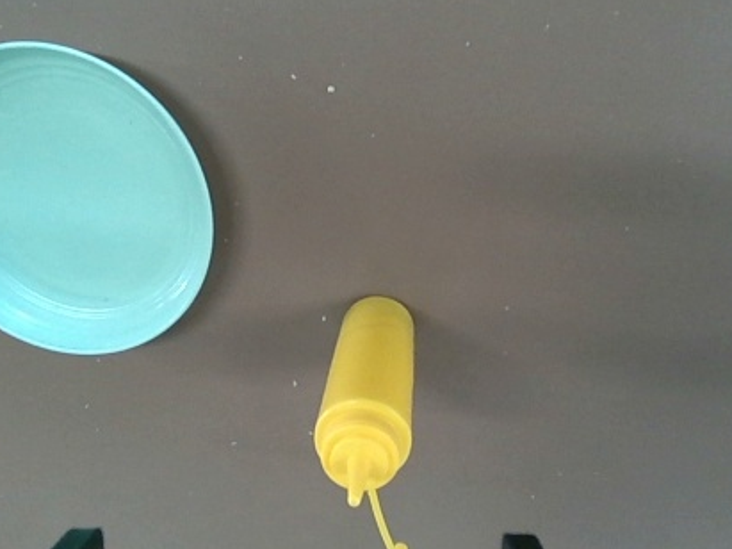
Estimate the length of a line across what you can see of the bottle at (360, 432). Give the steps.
Actual size ≈ 4.8 cm
Opposite edges: (314, 431), (412, 434)
Size in the image = √((412 - 314)² + (434 - 431)²) = 98 px
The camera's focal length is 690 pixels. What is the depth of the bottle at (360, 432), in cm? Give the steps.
Distance from the camera = focal length · actual size / size in the image = 690 · 4.8 / 98 = 33.8 cm
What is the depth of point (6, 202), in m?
0.453
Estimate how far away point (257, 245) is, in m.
0.451
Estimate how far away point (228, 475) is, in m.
0.530
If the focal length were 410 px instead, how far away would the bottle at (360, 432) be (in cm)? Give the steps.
Distance from the camera = focal length · actual size / size in the image = 410 · 4.8 / 98 = 20.1 cm
